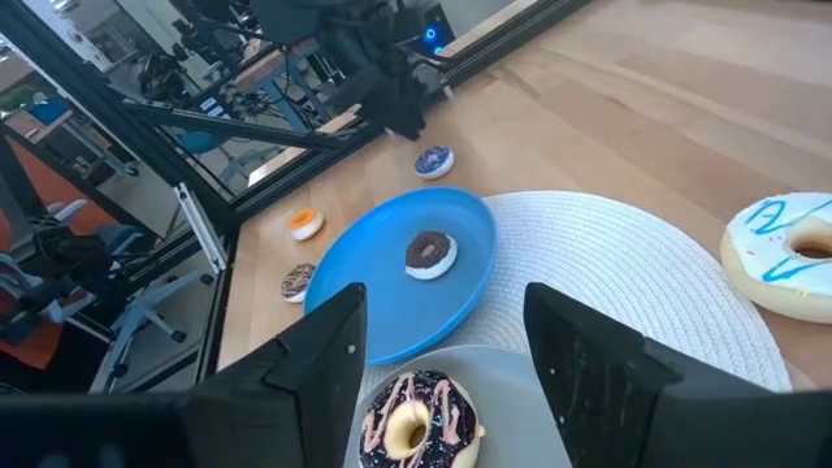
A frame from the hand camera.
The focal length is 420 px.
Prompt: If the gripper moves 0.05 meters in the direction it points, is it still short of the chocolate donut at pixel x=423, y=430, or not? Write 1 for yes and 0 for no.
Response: 1

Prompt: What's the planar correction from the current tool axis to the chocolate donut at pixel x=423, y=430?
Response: 0.7 centimeters left, 15.9 centimeters down.

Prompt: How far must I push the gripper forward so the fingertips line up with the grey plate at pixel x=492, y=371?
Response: 14.4 centimeters.

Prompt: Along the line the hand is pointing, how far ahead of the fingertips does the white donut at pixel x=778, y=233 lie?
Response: 13.2 centimeters.

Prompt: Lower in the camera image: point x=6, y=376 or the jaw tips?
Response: Point x=6, y=376.

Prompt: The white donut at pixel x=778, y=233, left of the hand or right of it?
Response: Right.

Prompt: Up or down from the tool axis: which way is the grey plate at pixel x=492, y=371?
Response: Down.

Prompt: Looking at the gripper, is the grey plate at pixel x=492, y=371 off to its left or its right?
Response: Right.

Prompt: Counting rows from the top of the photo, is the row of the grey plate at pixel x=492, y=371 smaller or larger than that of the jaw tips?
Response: Larger.

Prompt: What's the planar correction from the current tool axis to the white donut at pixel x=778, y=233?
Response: 19.9 centimeters right, 2.8 centimeters down.

